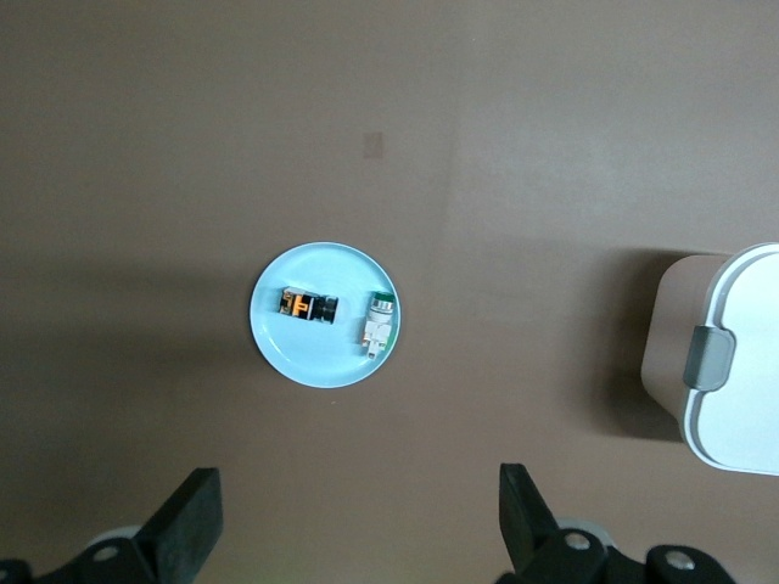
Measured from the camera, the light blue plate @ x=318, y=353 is 0.607 m away.
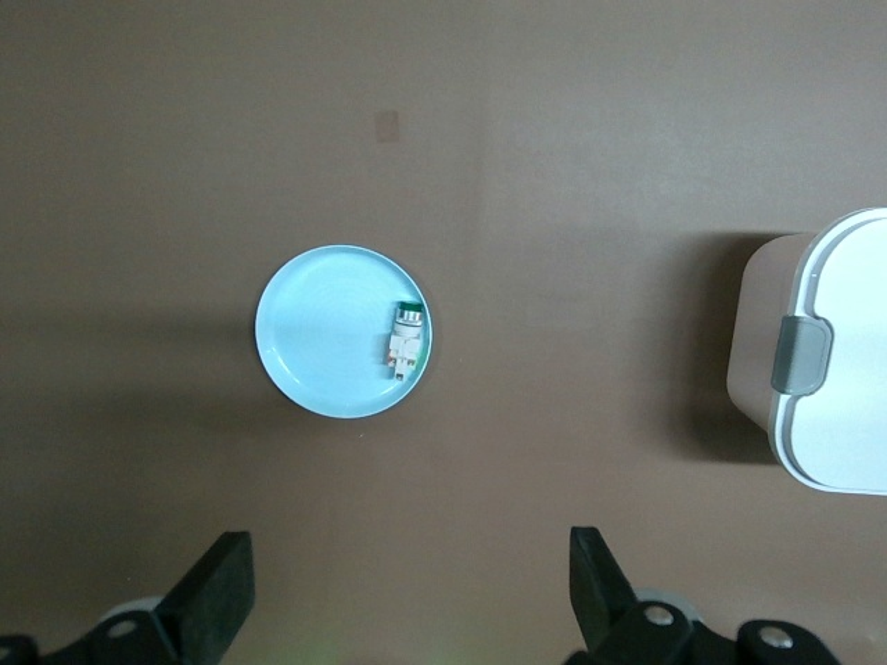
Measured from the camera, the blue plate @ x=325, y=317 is 0.573 m away.
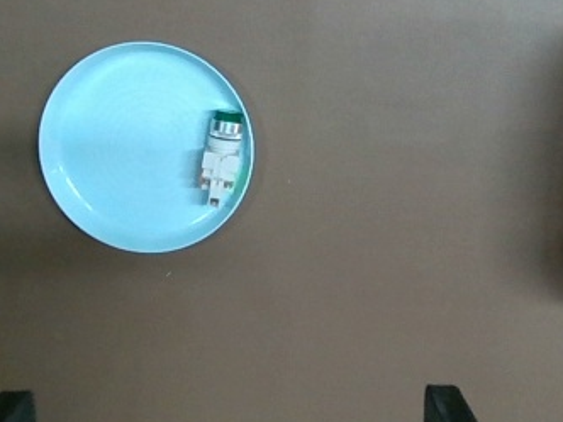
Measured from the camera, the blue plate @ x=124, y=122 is 0.574 m away.
